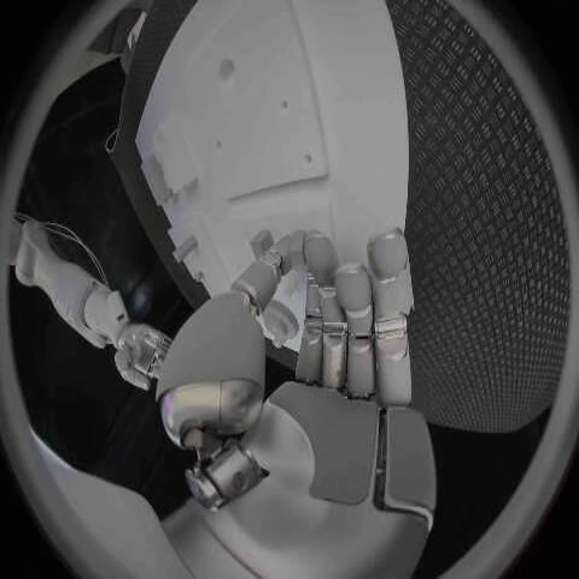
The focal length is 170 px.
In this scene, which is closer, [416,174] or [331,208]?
[416,174]

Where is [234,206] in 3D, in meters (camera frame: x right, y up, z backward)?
(-0.060, 0.069, -0.156)

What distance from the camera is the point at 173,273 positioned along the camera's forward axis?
0.495 m

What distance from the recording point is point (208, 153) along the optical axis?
128 mm

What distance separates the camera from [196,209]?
193 mm

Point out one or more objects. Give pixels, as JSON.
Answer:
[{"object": "board", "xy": [241, 109]}]

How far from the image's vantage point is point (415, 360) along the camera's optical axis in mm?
155

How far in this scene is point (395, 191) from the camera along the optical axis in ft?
0.266

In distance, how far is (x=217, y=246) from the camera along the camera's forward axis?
0.214 m

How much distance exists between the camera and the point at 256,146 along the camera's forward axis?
100mm

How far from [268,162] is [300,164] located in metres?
0.026

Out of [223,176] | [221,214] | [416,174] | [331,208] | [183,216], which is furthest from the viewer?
[183,216]

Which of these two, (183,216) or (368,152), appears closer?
(368,152)

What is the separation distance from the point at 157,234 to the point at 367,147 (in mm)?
531

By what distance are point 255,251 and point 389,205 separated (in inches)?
4.22

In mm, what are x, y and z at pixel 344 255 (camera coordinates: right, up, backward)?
(42, 23, -128)

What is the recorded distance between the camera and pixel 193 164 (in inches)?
5.74

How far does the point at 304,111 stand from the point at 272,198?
0.065 m
